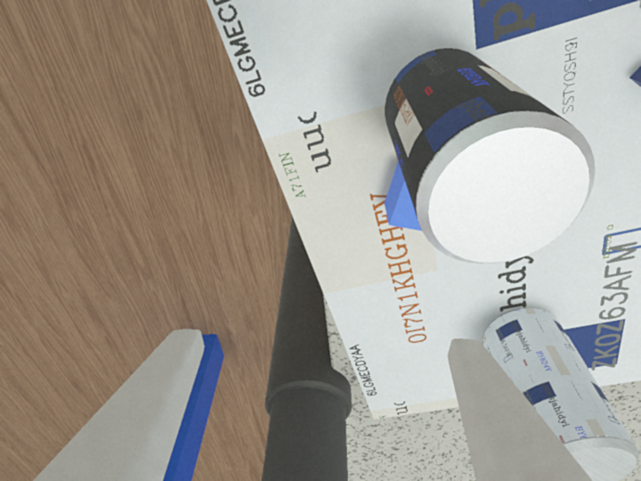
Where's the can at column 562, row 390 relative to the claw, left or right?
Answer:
Right
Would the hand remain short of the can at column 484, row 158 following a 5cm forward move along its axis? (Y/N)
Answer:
Y
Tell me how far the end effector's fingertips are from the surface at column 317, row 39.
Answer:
19.8cm
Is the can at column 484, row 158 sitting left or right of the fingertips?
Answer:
Right
